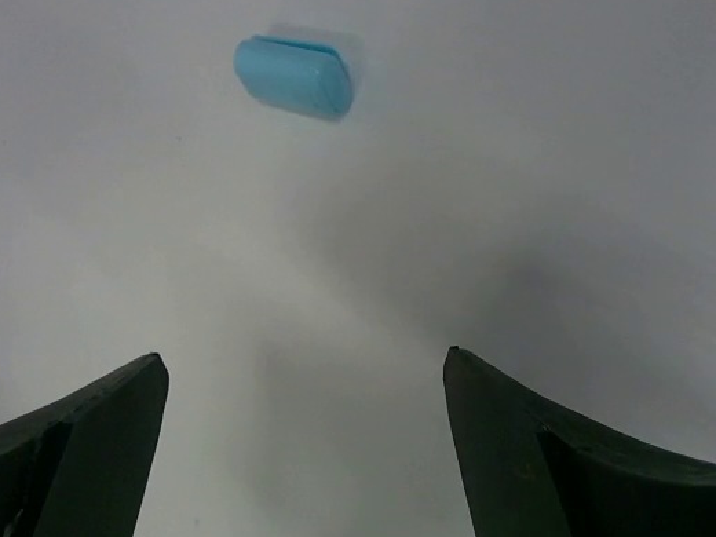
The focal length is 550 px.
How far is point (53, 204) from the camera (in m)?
0.304
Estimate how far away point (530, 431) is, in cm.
9.0
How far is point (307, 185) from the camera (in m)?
0.203
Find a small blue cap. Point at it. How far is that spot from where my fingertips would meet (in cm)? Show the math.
Where the fingertips would meet: pixel (304, 363), depth ≈ 14.9 cm
Small blue cap: pixel (300, 76), depth ≈ 18.2 cm
Forward = object depth − fingertip depth = 18.2 − 14.9 = 3.3 cm
Right of the fingertips ≈ -0.2 cm
Down from the fingertips ≈ -9.2 cm
Distance = √(forward² + right² + down²) = √(3.3² + (-0.2)² + (-9.2)²) = 9.8 cm
